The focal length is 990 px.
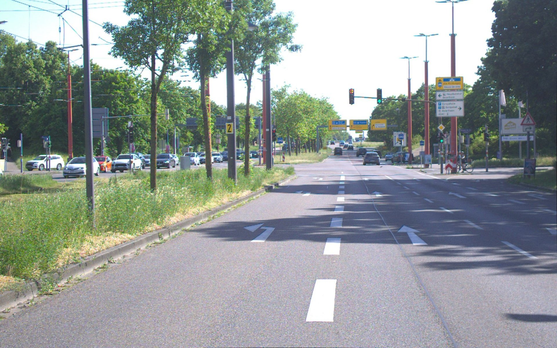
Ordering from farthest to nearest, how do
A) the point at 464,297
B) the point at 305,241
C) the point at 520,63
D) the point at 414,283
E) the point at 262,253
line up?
the point at 520,63 → the point at 305,241 → the point at 262,253 → the point at 414,283 → the point at 464,297

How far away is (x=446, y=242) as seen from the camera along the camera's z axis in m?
17.4

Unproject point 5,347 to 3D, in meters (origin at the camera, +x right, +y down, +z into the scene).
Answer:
(-2.11, 1.37, 7.74)

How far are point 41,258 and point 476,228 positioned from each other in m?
11.7

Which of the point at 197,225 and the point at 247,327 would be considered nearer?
the point at 247,327

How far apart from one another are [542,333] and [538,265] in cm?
564

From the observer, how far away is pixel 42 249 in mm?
10894

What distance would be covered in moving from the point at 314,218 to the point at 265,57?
71.6 ft

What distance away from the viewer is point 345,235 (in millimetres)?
18647

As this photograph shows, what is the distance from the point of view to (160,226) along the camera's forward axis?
1767 cm

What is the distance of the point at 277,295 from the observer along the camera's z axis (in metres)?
10.8

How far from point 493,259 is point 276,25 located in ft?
89.4

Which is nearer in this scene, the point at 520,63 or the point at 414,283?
the point at 414,283

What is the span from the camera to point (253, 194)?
32275mm

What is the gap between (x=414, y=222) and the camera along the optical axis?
22242mm

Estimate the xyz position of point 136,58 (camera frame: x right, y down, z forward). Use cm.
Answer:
(-317, -252, 2251)

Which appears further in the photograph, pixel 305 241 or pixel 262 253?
pixel 305 241

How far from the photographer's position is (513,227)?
21.2 m

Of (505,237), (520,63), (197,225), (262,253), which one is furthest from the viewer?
(520,63)

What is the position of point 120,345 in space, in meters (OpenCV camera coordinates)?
(-1.24, 1.38, 7.92)

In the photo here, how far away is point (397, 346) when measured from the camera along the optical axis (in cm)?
803

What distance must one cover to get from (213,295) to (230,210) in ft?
49.1

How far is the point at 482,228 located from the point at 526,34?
32404 mm
